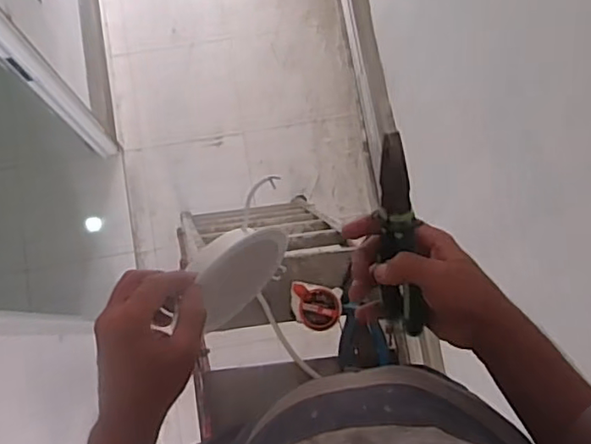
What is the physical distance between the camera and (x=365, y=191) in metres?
2.703

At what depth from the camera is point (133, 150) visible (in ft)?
8.991

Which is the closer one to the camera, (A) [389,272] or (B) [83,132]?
(A) [389,272]

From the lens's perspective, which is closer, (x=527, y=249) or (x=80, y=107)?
(x=527, y=249)

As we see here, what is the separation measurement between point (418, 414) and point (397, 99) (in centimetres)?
200.4

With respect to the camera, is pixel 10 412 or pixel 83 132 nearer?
pixel 10 412

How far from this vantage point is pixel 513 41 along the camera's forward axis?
53.53 inches

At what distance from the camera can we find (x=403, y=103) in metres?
2.211

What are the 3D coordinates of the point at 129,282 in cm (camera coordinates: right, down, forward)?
(-13.3, 4.8, 47.5)

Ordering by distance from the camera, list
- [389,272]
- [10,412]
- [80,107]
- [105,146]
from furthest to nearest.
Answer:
[105,146], [80,107], [10,412], [389,272]

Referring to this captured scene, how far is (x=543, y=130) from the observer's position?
1271 mm

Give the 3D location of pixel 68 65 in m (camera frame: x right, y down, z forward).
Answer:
(-0.837, -0.575, 2.187)

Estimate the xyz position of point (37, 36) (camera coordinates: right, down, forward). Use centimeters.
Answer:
(-82.9, -59.5, 191.0)

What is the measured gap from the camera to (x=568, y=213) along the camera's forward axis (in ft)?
4.060

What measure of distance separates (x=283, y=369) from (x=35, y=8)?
5.344 feet

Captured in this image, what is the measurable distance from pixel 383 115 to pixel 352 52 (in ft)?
1.430

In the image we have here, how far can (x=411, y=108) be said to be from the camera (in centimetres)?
214.4

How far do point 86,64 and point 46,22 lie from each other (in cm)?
39.1

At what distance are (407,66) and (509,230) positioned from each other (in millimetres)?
936

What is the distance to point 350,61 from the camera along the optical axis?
279.7 centimetres

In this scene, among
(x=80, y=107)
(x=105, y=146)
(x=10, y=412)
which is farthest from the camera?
(x=105, y=146)

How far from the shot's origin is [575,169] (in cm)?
118.5

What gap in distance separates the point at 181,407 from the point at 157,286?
1.699 ft
